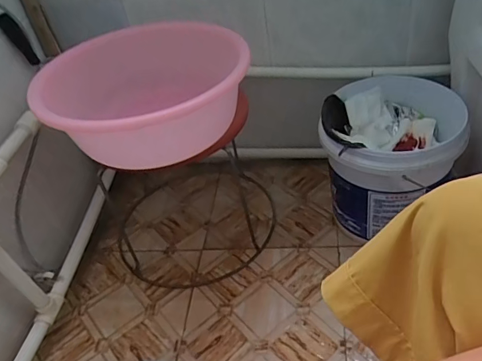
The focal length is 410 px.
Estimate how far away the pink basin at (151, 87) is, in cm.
67.9
